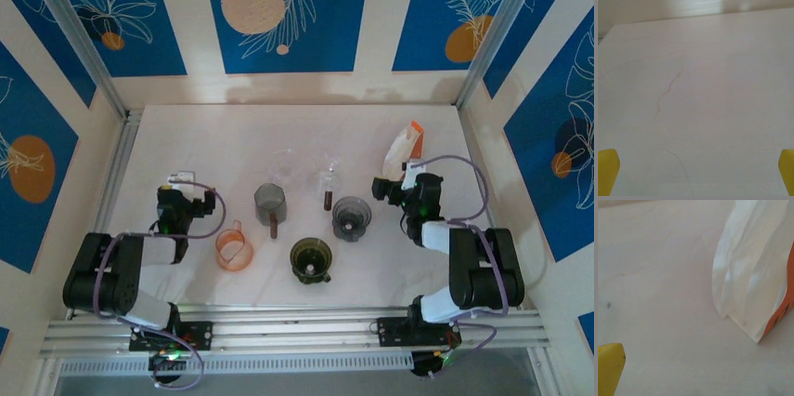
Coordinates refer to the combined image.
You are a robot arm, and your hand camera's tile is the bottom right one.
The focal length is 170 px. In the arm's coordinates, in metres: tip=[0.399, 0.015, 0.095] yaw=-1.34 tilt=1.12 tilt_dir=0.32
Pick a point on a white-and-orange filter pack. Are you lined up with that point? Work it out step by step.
White-and-orange filter pack: pixel (765, 261)
Spot straight below the gripper: (723, 379)
Offset right in the image ≈ 0.042 m
Offset up in the image ≈ 0.064 m
Image right, in the arm's axes = (cos(yaw), sin(yaw)) = (cos(-1.34), sin(-1.34)) = (0.229, -0.973)
Image up, in the arm's axes = (-sin(yaw), cos(yaw)) = (0.973, 0.229)
Move = offset right · image right + offset up · image up = 0.042 · (0.229, -0.973) + 0.064 · (0.973, 0.229) = (0.072, -0.026) m
New position = tip + move = (0.399, 0.015) + (0.072, -0.026) = (0.471, -0.011) m
Distance to move = √(0.072² + (-0.026)²) = 0.077 m
Lined up (within 0.02 m)? 0.077 ≥ 0.02, so no
